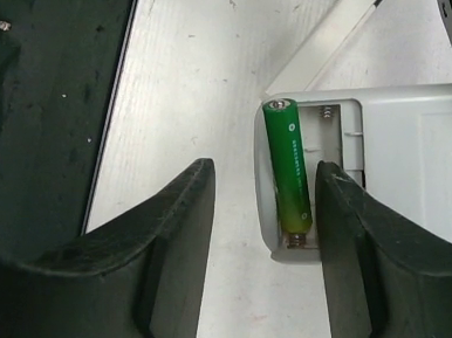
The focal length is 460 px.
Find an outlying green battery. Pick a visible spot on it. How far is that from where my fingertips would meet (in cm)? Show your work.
Where the fingertips would meet: at (263, 173), depth ≈ 14.9 cm
Outlying green battery: at (281, 111), depth ≈ 13.0 cm
Ahead = object depth − fingertip depth = 13.0 − 14.9 = -1.9 cm
Right of the fingertips ≈ 0.5 cm
Down from the fingertips ≈ -2.0 cm
Total distance = √(ahead² + right² + down²) = √((-1.9)² + 0.5² + (-2.0)²) = 2.8 cm
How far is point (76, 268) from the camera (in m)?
0.065
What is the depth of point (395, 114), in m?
0.130
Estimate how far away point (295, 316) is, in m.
0.324
